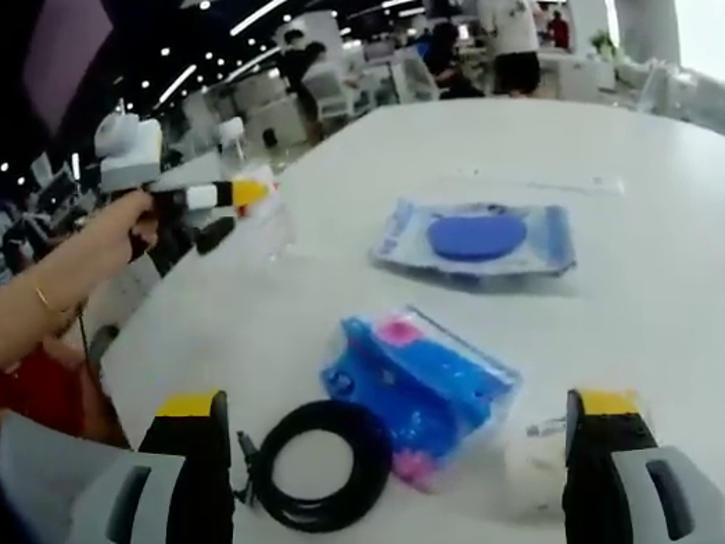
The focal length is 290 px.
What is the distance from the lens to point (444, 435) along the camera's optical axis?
16.3cm

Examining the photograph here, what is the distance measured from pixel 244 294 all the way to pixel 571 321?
0.370 m

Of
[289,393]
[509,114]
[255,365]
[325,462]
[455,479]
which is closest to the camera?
[455,479]

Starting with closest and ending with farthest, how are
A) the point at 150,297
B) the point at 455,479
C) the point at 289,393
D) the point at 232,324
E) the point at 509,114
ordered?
the point at 455,479, the point at 289,393, the point at 232,324, the point at 150,297, the point at 509,114

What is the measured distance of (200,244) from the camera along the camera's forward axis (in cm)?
50.7

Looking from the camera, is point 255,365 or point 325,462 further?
point 255,365

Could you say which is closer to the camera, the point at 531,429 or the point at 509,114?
the point at 531,429

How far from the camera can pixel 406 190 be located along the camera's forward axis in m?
0.433

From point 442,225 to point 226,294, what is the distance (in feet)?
0.986

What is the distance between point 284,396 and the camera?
0.775 feet

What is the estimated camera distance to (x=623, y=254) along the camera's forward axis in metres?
0.216

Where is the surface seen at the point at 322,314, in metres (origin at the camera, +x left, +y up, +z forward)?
(0.041, -0.043, 0.297)

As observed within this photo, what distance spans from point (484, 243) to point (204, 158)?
82.03 inches

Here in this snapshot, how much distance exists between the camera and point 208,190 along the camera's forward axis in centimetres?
24.2

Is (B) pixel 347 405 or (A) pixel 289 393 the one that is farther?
(A) pixel 289 393

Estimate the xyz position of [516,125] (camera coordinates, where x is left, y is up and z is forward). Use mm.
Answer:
(-340, 334, 540)

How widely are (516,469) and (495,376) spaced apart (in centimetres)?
6.9

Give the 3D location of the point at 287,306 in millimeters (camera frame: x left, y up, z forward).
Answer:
(85, -38, 323)

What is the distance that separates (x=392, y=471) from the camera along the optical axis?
0.163 meters

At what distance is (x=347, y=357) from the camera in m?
0.229

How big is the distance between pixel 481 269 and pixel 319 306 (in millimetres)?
167

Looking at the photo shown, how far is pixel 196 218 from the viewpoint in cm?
25.0

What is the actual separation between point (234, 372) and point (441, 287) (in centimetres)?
22.7
